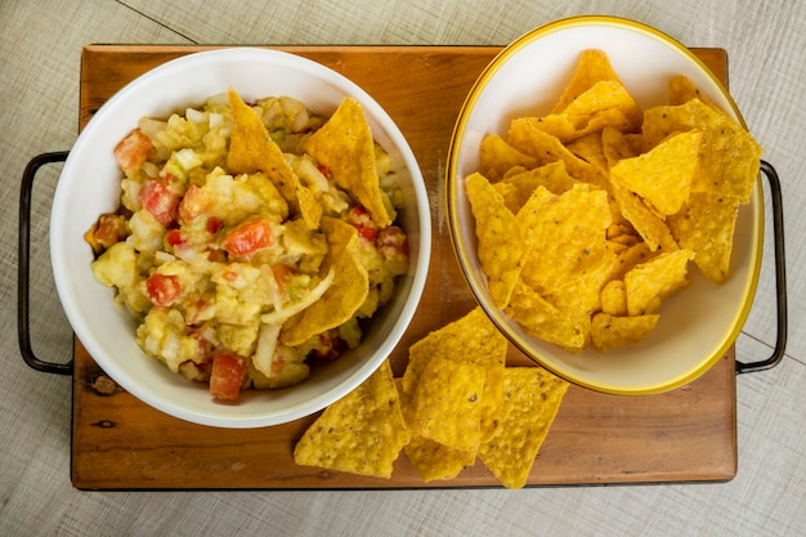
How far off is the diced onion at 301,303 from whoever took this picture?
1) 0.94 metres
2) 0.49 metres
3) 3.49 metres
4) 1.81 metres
2)

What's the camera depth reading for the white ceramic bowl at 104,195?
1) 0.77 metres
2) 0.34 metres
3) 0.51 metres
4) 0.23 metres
3)

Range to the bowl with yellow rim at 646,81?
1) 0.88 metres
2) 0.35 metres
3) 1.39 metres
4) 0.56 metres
4)

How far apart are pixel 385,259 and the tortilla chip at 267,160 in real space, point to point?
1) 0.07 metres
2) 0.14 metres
1)

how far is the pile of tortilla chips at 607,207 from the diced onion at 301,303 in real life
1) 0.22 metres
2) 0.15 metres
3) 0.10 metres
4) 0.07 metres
2)

